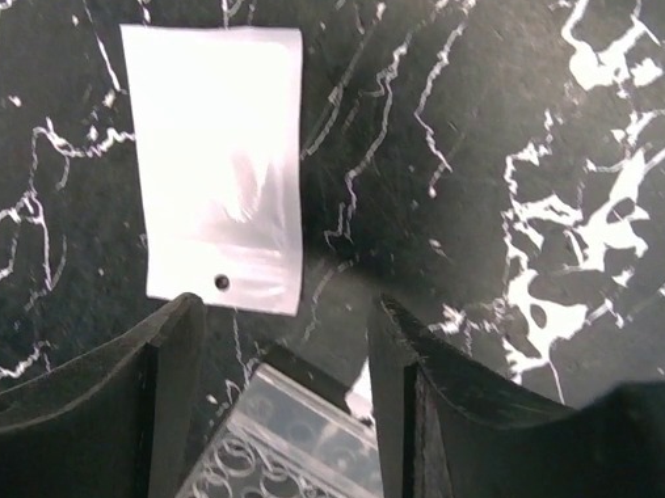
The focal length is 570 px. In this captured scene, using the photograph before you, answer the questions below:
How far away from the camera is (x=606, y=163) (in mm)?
176

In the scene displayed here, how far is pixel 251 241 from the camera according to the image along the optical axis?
203 mm

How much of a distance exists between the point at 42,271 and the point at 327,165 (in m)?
0.127

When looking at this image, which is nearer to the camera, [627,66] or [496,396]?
[496,396]

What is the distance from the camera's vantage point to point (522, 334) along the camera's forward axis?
0.652ft

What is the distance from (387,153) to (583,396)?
0.359 feet

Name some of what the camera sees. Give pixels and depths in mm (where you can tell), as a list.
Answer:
- small white packet [215, 161]: 195 mm
- clear well plate [280, 482]

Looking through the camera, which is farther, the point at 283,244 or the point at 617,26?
the point at 283,244

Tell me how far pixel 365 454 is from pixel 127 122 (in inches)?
5.78

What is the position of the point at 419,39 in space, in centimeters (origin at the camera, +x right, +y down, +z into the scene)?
(2.6, -6.4, 17.3)

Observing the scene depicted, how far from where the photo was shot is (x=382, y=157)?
0.187m

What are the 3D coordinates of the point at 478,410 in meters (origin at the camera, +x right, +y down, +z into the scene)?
(0.018, 0.021, 0.073)

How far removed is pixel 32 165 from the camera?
21.1 cm

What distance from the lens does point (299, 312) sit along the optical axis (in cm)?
21.1

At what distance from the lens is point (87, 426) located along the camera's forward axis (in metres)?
0.069

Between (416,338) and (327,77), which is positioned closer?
(416,338)

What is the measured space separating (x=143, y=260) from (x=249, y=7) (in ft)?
0.330

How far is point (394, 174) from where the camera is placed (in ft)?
0.617
